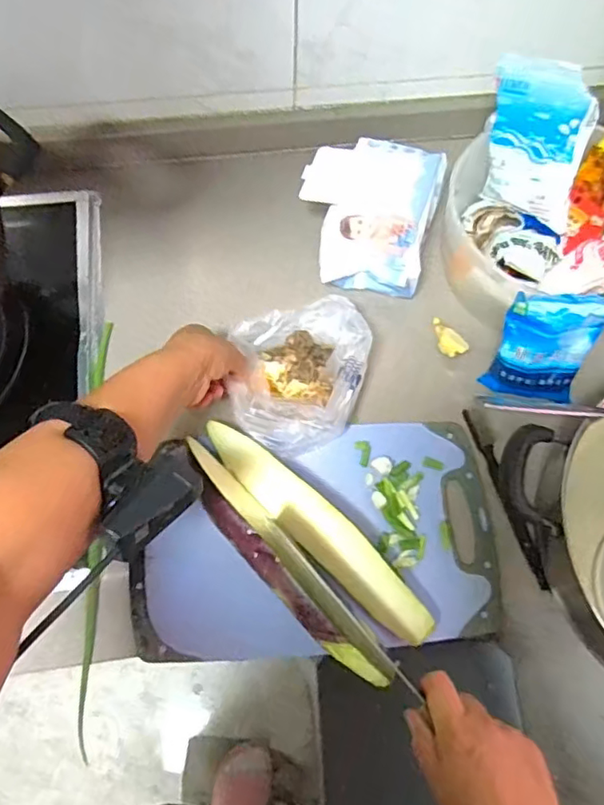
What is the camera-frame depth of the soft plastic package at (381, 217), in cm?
64.8
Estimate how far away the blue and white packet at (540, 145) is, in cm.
60.8
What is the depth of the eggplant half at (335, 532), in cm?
54.8
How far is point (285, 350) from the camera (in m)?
0.567
